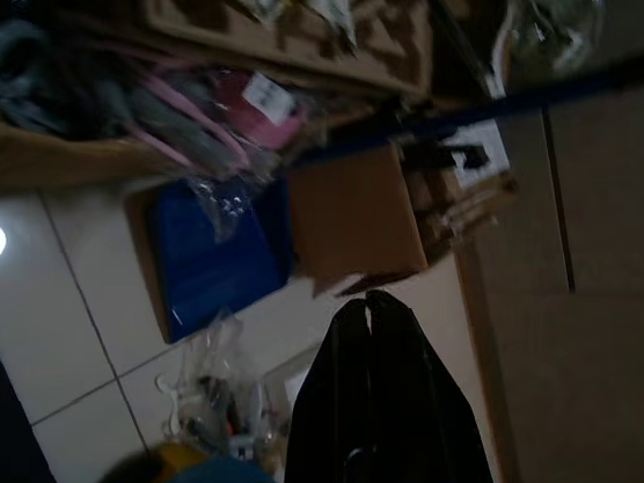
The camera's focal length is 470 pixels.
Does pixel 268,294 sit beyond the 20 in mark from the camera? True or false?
True

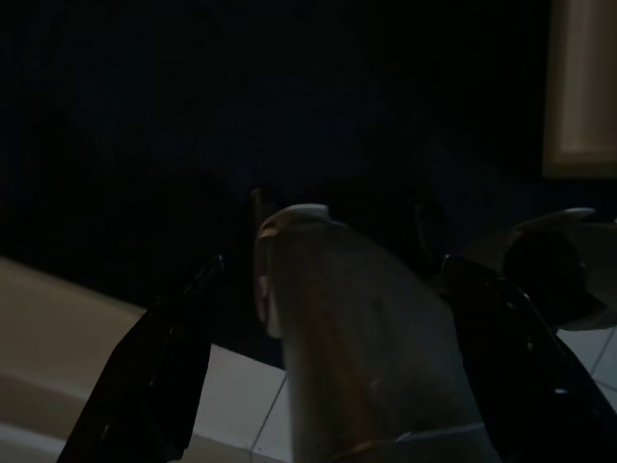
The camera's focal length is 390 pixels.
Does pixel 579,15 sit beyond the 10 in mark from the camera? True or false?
True

